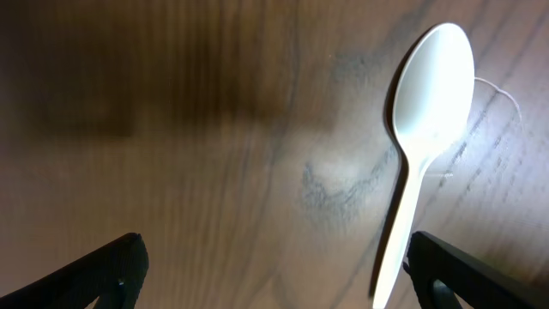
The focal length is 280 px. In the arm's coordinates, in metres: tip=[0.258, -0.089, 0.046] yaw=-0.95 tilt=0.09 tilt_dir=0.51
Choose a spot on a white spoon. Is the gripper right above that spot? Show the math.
White spoon: pixel (433, 95)
Where the gripper would land: (271, 179)
Error right in the picture ≈ 0.078 m
Error up in the picture ≈ 0.046 m
Picture right, in the arm's axes = (cos(yaw), sin(yaw)) = (cos(-0.95), sin(-0.95)) = (0.582, -0.813)
Picture up, in the arm's axes = (-sin(yaw), cos(yaw)) = (0.813, 0.582)
Move = error right × picture right + error up × picture up = 0.078 × (0.582, -0.813) + 0.046 × (0.813, 0.582) = (0.083, -0.037) m
New position = tip + move = (0.258, -0.089) + (0.083, -0.037) = (0.341, -0.126) m
Length of the move = √(0.083² + (-0.037)²) = 0.091 m
Lined up (within 0.02 m)? 0.091 ≥ 0.02, so no
